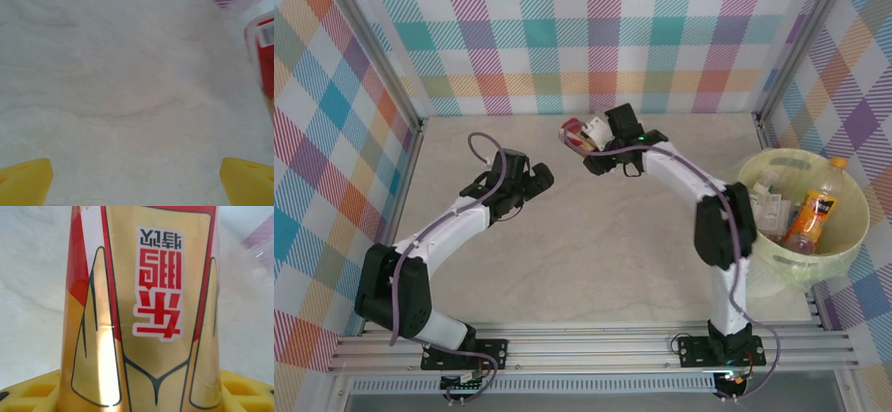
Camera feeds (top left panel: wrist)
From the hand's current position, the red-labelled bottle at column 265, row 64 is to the right.
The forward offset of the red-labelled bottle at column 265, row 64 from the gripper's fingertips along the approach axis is 0.09 m.
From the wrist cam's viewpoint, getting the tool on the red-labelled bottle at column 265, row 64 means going up.
